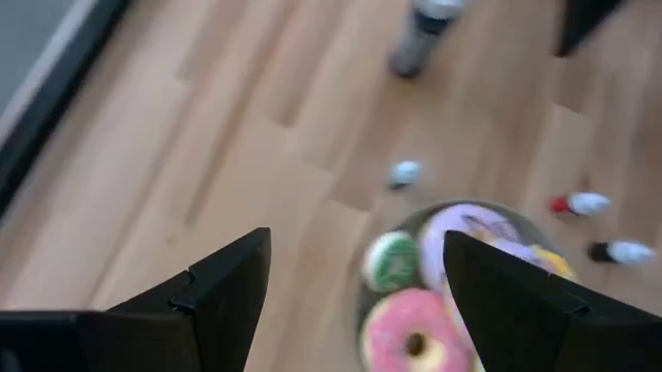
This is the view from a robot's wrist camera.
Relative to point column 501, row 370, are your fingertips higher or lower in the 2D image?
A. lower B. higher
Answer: B
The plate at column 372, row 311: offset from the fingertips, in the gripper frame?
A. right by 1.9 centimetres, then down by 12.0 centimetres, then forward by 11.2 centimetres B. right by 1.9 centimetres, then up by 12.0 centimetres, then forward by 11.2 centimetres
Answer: A
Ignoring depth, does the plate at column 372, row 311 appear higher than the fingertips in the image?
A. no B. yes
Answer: A
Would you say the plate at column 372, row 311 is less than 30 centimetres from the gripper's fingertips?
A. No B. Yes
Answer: B
